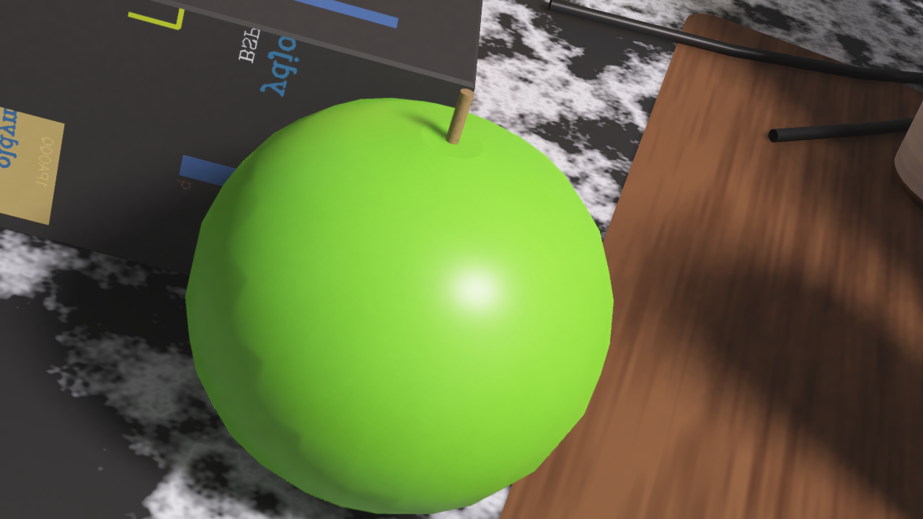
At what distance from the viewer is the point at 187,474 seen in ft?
1.003

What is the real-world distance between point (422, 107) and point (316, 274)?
0.045 metres

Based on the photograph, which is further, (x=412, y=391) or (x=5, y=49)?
(x=5, y=49)

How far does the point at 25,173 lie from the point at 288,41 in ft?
0.223

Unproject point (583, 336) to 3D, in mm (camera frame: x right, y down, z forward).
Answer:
(22, 14, 282)

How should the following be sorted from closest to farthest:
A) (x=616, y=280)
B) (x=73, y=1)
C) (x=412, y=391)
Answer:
(x=412, y=391) → (x=73, y=1) → (x=616, y=280)

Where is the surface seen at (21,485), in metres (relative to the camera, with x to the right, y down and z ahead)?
(-0.081, 0.042, 0.292)

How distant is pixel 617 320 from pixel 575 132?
0.306 ft

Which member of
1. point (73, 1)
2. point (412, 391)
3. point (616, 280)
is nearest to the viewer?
point (412, 391)

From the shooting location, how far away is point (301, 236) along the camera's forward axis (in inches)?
10.61

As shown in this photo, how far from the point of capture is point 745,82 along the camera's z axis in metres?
0.530

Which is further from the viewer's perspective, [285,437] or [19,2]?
[19,2]

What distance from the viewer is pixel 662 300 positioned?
40.3 centimetres

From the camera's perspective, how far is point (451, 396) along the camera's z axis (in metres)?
0.268

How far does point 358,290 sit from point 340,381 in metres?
0.016

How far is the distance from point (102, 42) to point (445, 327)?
0.110m

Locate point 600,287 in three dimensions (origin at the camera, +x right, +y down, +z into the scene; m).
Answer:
(0.025, 0.005, 0.289)

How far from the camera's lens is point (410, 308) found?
26.4 centimetres

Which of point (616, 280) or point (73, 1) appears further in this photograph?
point (616, 280)

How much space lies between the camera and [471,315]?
0.266 metres

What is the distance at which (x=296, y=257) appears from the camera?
0.269 meters

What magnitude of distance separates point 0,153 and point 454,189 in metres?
0.120

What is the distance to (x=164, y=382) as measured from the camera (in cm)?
32.6
